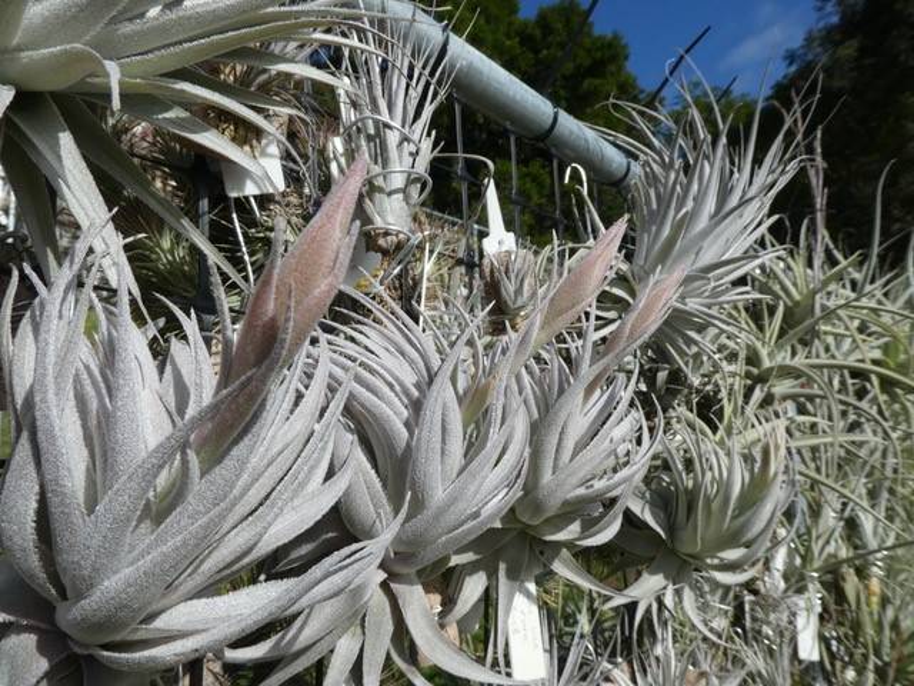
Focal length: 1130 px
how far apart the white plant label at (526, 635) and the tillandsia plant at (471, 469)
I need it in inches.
5.8
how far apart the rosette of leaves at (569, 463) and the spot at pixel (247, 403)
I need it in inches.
8.0
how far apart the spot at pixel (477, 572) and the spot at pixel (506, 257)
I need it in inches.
11.0
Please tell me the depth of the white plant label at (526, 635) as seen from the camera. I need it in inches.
23.9
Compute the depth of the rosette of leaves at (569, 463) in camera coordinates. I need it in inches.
22.7
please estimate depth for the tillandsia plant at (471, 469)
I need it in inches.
19.9
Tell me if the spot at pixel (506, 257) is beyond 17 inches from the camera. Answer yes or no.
yes
